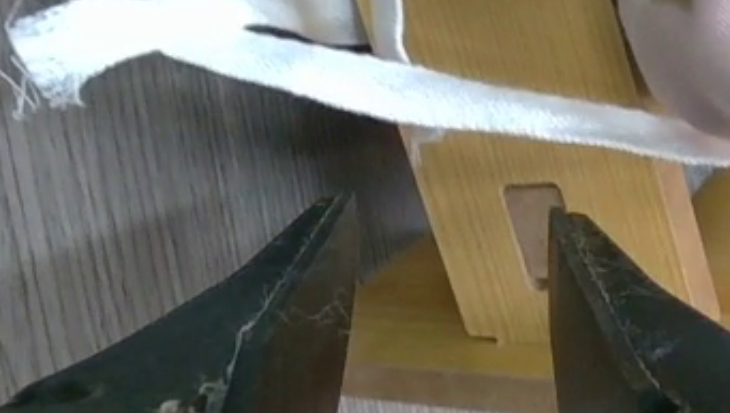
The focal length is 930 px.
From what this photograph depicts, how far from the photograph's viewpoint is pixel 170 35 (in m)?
0.138

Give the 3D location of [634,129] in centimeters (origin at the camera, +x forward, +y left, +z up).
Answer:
(13.2, -4.0, 1.1)

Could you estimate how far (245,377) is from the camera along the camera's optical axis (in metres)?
0.081

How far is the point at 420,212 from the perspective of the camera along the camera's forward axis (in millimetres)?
257

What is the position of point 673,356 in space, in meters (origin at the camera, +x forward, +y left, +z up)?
(0.082, -0.028, -0.013)

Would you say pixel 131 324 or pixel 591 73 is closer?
pixel 591 73

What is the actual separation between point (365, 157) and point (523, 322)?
79 millimetres

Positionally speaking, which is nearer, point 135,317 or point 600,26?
point 600,26

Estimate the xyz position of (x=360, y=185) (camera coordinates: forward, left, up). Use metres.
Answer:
(0.241, 0.000, 0.006)

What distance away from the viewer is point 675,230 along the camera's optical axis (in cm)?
15.2

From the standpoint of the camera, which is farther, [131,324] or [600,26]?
[131,324]

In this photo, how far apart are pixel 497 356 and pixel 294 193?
0.069 m

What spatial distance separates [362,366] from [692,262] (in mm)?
75

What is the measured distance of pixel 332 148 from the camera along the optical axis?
0.766 ft

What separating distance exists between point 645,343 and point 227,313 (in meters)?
0.042

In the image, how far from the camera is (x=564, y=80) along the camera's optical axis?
0.138 m

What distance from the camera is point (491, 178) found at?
16.8 cm

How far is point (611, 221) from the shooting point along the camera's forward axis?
0.515 feet

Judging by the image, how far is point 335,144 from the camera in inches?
9.23

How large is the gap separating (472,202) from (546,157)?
2.0 centimetres
